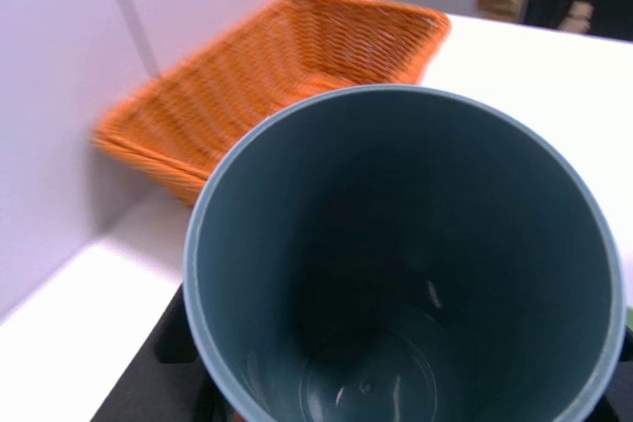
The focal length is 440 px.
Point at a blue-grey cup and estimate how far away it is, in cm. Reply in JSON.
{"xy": [403, 286], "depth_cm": 15.4}
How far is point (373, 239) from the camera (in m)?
0.139
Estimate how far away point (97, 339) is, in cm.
31.7
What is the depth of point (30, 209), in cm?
32.0
